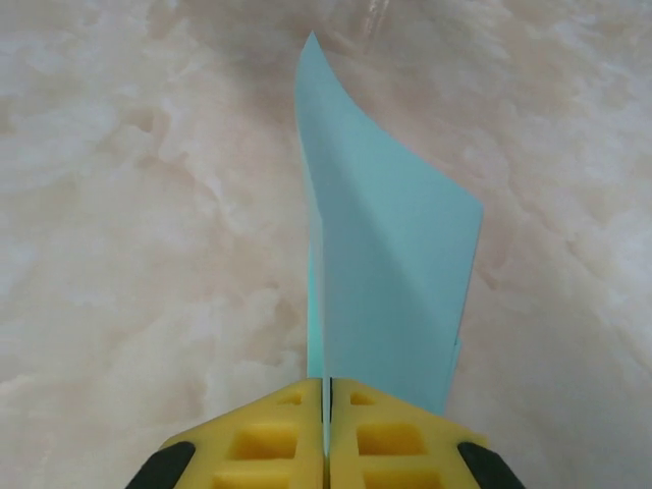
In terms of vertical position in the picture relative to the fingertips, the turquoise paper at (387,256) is further up.
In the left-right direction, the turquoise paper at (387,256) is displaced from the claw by 0.9 in to the right.
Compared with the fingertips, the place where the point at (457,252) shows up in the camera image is higher.
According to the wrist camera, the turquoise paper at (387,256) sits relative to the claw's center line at 0.3 in up.
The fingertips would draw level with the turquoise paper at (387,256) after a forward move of 2.4 in.
